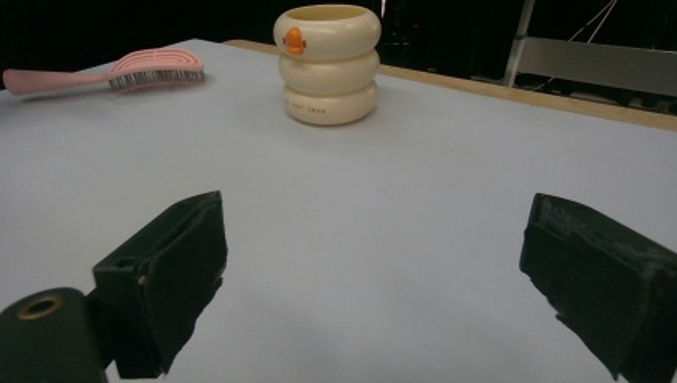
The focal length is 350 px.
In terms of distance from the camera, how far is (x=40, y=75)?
0.41 m

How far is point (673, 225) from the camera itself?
0.22 meters

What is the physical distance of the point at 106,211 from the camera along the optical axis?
0.26 metres

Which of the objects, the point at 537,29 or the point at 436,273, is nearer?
the point at 436,273

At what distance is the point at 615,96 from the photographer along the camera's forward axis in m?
1.54

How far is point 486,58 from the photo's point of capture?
1628 mm

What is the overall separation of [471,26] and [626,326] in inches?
71.79

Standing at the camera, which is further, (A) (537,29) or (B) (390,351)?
(A) (537,29)

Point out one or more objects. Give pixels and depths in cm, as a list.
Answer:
- cup [328,64]: 31.1 cm

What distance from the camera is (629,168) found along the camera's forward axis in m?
0.28

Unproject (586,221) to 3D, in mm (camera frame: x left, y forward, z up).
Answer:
(-50, 70, -6)

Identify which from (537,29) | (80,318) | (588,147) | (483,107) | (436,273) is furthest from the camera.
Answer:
(537,29)

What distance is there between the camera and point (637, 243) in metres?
0.06

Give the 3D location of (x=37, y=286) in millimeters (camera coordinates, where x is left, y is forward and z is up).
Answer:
(176, 202, -56)

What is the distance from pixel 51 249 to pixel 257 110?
0.23 meters

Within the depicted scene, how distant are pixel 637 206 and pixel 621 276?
0.24 metres

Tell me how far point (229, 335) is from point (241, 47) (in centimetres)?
63.1

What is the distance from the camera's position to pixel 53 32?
3.084ft
